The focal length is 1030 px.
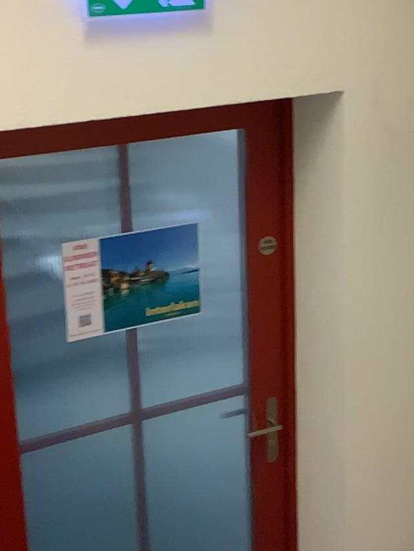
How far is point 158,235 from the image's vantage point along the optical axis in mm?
3017

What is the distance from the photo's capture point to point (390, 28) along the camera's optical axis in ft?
8.86

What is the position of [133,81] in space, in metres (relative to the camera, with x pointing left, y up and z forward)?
(0.18, 0.47, 2.44)

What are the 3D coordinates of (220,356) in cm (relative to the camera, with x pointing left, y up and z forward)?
(-4, -25, 323)

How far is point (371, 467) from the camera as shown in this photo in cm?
313

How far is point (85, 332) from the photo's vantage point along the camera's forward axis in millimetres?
2950

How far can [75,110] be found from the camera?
2.40 metres

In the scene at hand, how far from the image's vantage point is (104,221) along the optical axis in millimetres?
2964

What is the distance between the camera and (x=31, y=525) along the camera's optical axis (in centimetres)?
311

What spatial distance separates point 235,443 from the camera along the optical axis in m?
3.34

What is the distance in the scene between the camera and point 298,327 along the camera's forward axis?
3.08m
